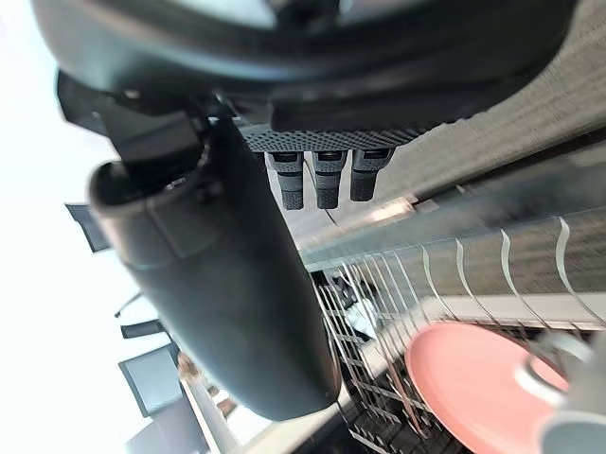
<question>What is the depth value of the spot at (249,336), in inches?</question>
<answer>2.4 in.</answer>
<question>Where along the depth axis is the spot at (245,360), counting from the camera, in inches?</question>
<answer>2.5 in.</answer>
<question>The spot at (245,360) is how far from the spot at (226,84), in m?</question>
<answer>0.056 m.</answer>
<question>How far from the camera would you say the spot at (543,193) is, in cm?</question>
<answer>14.5 cm.</answer>
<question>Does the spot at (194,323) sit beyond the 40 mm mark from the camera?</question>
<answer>Yes.</answer>
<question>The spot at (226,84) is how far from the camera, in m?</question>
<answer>0.048 m.</answer>
